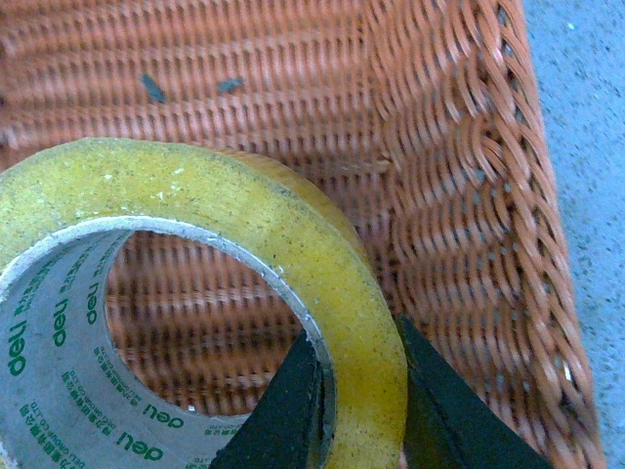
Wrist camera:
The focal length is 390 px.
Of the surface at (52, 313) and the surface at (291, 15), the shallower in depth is the surface at (52, 313).
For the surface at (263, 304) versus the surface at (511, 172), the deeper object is the surface at (263, 304).
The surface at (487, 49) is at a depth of 4.7 inches.
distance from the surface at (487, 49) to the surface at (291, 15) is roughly 3.7 inches
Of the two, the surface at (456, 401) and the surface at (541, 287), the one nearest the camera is the surface at (456, 401).
